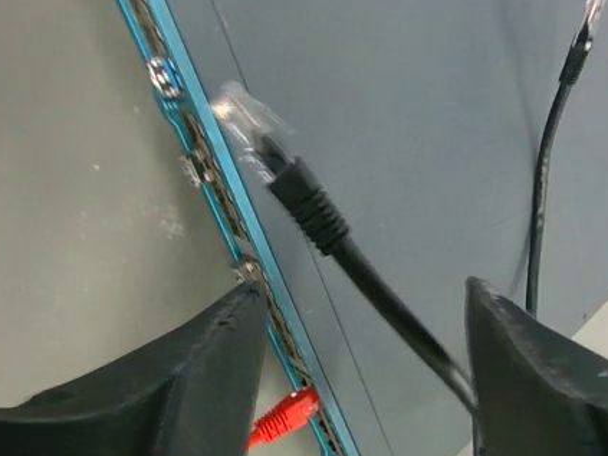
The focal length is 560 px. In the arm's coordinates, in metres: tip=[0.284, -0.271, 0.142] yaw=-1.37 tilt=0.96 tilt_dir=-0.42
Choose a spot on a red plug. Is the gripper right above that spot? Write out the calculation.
Red plug: at (292, 412)
Where the gripper would land: (186, 233)
Gap right in the image ≈ 0.035 m
Gap up in the image ≈ -0.084 m
Image right, in the arm's axes = (cos(yaw), sin(yaw)) = (cos(-1.37), sin(-1.37)) = (0.199, -0.980)
Image up, in the arm's axes = (-sin(yaw), cos(yaw)) = (0.980, 0.199)
Move = gap right * image right + gap up * image up = 0.035 * (0.199, -0.980) + (-0.084) * (0.980, 0.199) = (-0.075, -0.051) m
New position = tip + move = (0.284, -0.271) + (-0.075, -0.051) = (0.209, -0.322) m
Distance to move = sqrt((-0.075)^2 + (-0.051)^2) = 0.091 m
Lined up (within 0.02 m)? 0.091 >= 0.02, so no
